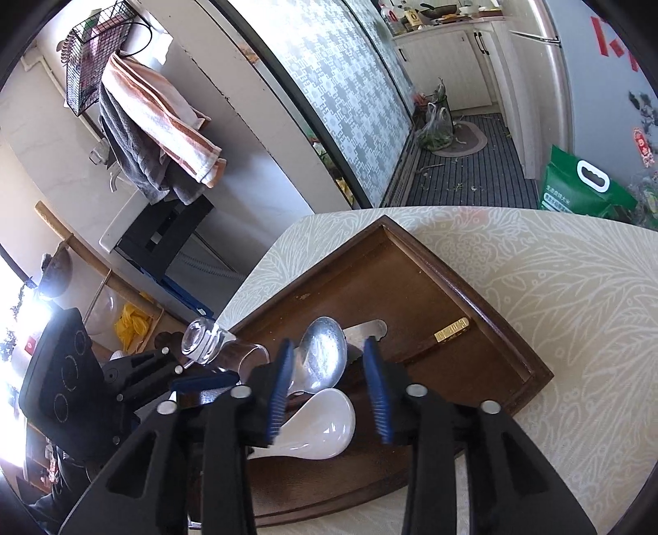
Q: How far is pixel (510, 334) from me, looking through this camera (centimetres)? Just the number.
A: 10
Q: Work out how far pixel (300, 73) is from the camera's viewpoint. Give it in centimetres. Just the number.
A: 58
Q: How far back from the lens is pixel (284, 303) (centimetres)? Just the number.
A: 22
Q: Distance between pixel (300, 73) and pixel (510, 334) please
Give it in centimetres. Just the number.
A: 83
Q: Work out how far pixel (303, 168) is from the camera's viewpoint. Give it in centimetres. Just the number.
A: 58
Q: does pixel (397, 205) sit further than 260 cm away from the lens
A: no
